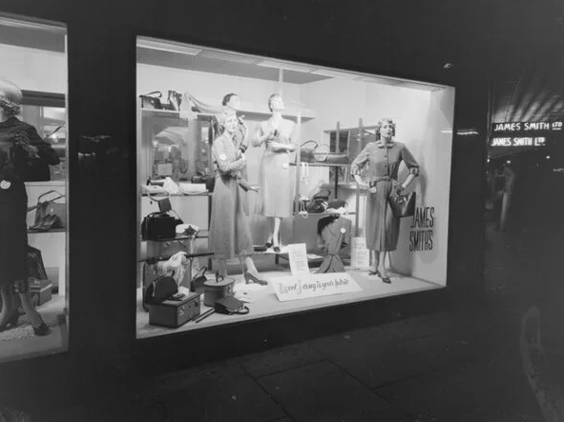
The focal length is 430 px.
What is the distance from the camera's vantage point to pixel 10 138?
8.24 ft

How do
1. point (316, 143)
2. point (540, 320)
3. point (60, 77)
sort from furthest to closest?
point (316, 143), point (540, 320), point (60, 77)

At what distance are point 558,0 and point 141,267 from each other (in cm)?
339

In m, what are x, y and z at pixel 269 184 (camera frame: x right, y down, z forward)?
(-0.11, -0.24, 3.84)

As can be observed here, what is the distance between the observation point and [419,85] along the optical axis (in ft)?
11.9

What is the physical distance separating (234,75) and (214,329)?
1.90m

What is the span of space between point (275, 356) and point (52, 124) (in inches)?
85.1

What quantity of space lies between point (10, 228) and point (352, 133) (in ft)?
9.29

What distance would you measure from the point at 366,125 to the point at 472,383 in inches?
90.1

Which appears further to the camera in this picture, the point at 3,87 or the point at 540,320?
the point at 540,320

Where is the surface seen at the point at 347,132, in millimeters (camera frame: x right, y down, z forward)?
(605, -721, 3991)

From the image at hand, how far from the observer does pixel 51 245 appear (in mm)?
2717

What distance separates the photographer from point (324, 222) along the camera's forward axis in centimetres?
393

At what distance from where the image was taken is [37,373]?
2.49 metres

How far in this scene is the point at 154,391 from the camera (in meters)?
2.70

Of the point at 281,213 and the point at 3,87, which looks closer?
the point at 3,87

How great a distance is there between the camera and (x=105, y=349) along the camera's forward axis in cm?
262

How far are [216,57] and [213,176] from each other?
3.54 ft

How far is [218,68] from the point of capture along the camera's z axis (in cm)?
317

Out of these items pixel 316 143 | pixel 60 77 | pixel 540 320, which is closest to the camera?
pixel 60 77

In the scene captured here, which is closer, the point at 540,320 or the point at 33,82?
the point at 33,82

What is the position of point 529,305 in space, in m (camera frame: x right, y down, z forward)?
(1.86, 0.71, 3.30)

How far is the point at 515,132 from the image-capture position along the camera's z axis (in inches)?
130
